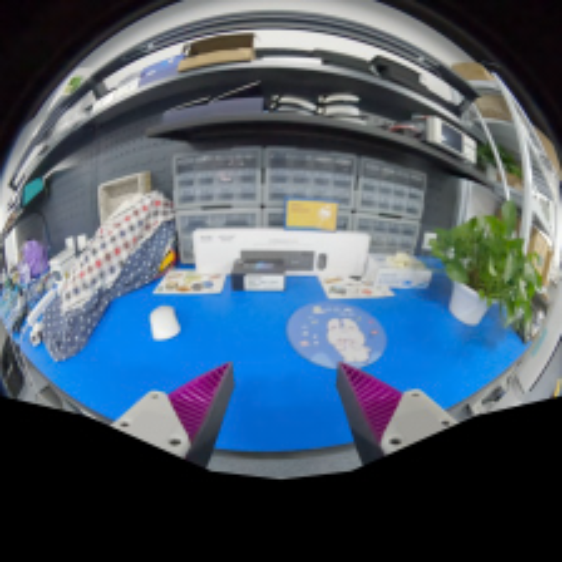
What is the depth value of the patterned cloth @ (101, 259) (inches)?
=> ~17.8in
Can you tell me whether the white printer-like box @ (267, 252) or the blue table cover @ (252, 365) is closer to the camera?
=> the blue table cover
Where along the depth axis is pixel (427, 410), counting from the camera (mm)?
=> ~70mm
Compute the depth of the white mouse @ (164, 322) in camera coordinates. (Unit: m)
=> ~0.405m
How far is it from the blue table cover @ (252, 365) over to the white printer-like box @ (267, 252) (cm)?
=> ~35.5cm
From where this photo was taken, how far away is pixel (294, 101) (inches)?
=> ~17.8in
